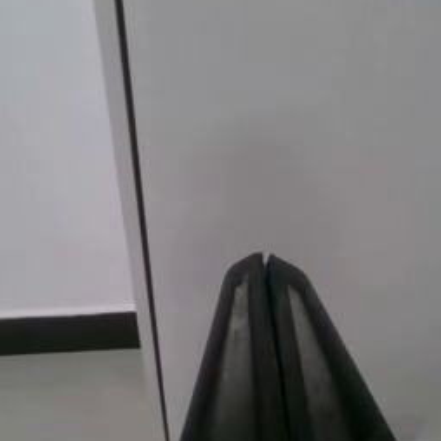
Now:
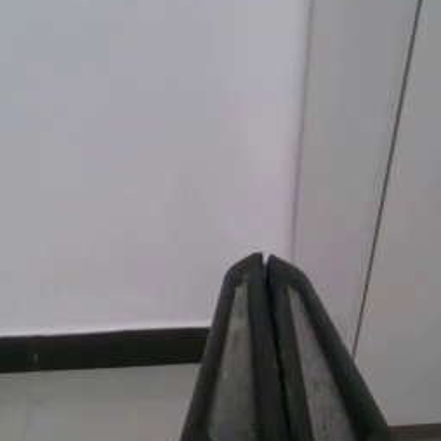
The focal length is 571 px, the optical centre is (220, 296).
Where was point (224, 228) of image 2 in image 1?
[58, 208]
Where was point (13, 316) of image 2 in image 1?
out of view
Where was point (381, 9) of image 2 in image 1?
out of view
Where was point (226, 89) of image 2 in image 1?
[21, 38]
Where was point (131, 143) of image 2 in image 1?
out of view
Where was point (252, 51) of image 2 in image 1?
out of view
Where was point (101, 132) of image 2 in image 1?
out of view
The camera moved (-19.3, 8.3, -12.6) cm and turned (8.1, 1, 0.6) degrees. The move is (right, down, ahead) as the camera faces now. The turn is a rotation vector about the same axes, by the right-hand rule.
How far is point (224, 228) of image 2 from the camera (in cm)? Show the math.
In image 1: (58, 208)
Lens distortion: small
With the camera's turn undone = (58, 208) rotated by (-8.1, -1, -0.6) degrees = (49, 291)
Disparity in x = 49 - 224 = -175 px
Pixels from centre = 49 - 220 = -171 px
Depth = (focal length × move right - pixels from centre × move ahead) / disparity = (571 × (-19.3) - (-171) × (-12.6)) / (-175) = (-11020.3 - 2154.6) / (-175) = -13174.9 / (-175) = 75.3 cm
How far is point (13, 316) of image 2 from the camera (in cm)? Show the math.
In image 1: out of view, so can't triangulate
Estimated depth ≈ 79.3 cm
